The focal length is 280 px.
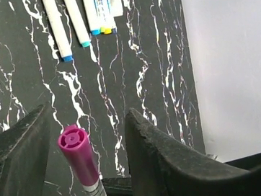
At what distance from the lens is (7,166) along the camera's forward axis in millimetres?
74

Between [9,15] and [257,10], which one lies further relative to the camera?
[257,10]

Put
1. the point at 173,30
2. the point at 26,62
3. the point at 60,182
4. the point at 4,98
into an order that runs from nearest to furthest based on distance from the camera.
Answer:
the point at 4,98
the point at 26,62
the point at 60,182
the point at 173,30

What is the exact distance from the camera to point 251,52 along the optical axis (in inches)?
25.47

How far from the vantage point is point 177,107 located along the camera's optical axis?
0.604m

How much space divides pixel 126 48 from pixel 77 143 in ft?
1.143

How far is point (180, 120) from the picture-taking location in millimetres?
616

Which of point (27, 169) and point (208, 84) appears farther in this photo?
point (208, 84)

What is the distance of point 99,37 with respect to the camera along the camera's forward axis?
38.8 centimetres

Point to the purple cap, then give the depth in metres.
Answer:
(73, 144), 0.111 metres

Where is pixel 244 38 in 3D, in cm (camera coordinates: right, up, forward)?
(24.5, 13.0, 64.4)

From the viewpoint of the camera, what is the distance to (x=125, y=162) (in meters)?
0.436

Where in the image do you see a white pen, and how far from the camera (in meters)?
(93, 191), 0.147 meters

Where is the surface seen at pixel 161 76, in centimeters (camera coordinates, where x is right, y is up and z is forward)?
(5.8, 4.2, 54.6)

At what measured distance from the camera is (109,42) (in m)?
0.410

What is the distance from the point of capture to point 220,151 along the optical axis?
76.2 centimetres

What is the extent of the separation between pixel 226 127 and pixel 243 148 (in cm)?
6.1

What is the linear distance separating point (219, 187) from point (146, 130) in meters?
0.064

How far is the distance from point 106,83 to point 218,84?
1.271 ft
